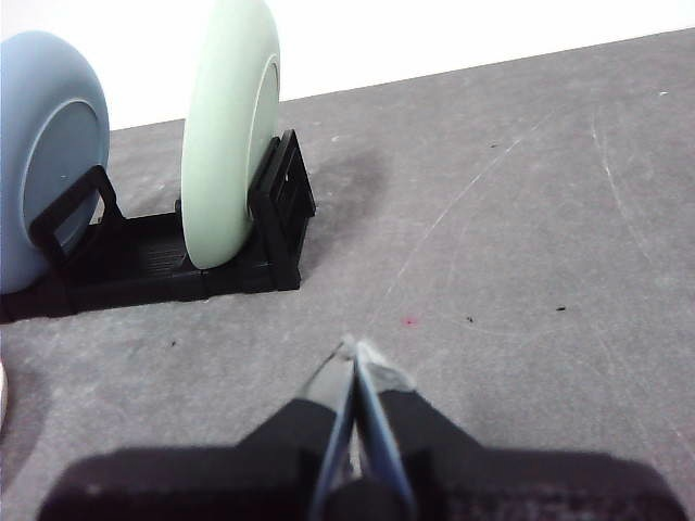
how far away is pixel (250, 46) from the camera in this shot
About 285 mm.

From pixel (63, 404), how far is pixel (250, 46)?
About 246 mm.

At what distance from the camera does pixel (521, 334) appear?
About 283 mm.

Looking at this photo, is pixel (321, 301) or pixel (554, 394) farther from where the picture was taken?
Pixel (321, 301).

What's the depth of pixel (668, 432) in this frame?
About 220 mm.

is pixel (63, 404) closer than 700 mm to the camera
Yes.

